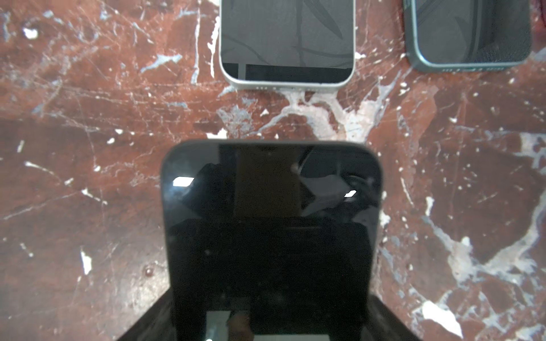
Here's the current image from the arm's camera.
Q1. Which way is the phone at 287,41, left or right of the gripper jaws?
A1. right

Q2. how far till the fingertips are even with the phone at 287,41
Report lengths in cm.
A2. 5.8 cm

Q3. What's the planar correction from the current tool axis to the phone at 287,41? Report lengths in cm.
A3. right by 1.3 cm, then up by 9.9 cm

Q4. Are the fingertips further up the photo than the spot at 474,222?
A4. no

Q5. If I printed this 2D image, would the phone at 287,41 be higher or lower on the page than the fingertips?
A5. higher

